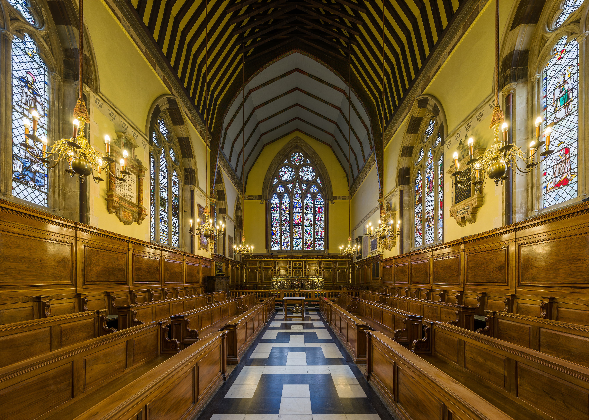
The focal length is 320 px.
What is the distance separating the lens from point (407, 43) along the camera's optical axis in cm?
973

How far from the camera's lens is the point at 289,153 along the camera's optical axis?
21.6 metres

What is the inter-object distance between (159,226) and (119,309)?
4.74m

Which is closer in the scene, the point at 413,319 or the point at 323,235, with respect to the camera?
the point at 413,319

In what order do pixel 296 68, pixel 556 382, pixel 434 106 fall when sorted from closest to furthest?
1. pixel 556 382
2. pixel 434 106
3. pixel 296 68

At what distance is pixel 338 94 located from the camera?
15.6 m

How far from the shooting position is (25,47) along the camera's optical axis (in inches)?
207

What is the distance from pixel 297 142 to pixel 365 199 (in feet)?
23.9

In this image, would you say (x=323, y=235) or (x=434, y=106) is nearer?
(x=434, y=106)

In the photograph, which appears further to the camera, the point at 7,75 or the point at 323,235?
the point at 323,235

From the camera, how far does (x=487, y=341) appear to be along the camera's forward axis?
11.1ft

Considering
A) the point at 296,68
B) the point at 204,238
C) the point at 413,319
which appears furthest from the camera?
the point at 296,68

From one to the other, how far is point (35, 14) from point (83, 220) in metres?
3.56

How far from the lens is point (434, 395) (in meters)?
2.47

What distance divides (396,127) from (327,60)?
171 inches

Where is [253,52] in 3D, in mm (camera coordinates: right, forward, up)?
(-1698, 13469, 6577)

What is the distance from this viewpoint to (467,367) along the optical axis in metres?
3.90

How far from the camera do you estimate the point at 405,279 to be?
10.6 metres

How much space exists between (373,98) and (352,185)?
7627 millimetres

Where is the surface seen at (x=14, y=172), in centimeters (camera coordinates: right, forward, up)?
(-429, 495, 58)

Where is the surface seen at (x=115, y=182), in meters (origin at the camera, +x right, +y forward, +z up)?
(-2.86, 5.17, 0.44)

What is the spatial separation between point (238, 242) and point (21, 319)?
15769mm

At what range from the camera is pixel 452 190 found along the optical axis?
7926 millimetres
